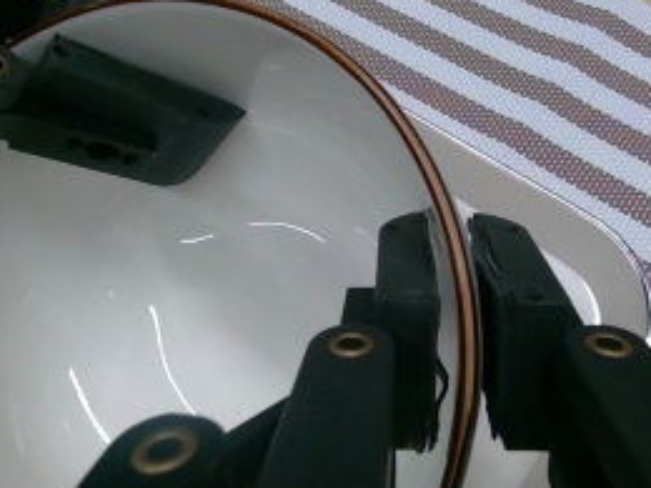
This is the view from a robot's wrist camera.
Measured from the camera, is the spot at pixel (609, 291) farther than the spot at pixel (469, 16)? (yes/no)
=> No.
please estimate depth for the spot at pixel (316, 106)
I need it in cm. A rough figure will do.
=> About 10 centimetres.
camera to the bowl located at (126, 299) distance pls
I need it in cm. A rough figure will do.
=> About 15 centimetres.
